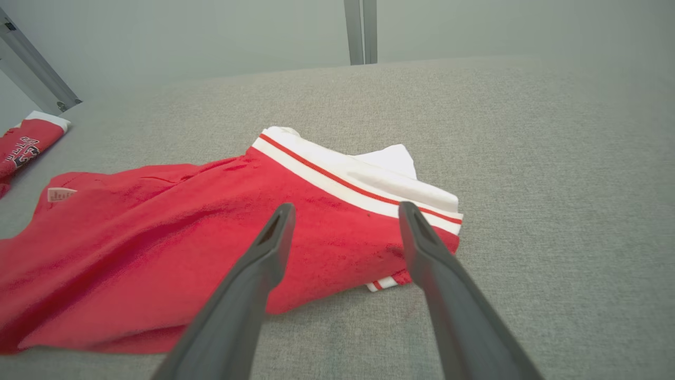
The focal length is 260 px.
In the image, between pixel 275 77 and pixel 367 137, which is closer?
pixel 367 137

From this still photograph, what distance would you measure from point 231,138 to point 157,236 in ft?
0.543

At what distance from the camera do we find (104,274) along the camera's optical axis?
0.567 ft

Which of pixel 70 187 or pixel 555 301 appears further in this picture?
pixel 70 187

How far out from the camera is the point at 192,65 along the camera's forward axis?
2.472 feet

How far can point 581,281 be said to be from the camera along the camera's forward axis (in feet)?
0.551

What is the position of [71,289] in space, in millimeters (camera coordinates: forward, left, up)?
(170, 182, -69)

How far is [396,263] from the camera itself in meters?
0.163

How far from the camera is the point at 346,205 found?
17.8 cm

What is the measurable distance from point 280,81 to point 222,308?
0.407 meters

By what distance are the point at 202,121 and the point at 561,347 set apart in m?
0.420

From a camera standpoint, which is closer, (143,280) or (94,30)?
(143,280)

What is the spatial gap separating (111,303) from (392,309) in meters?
0.184

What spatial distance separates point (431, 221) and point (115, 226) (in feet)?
0.761

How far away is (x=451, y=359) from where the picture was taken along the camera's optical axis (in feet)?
0.207

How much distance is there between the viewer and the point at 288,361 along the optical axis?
16.9 centimetres

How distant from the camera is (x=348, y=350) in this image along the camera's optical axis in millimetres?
167

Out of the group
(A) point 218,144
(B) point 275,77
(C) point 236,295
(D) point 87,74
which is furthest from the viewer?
(D) point 87,74

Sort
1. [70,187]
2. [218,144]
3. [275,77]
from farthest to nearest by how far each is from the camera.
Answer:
[275,77], [218,144], [70,187]

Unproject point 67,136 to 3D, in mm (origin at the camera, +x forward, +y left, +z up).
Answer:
(391, 425, 83)

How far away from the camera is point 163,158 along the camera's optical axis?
0.304m

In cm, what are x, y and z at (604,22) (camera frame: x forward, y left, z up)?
(55.3, -61.7, 38.5)

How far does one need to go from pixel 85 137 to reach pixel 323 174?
1.382 ft
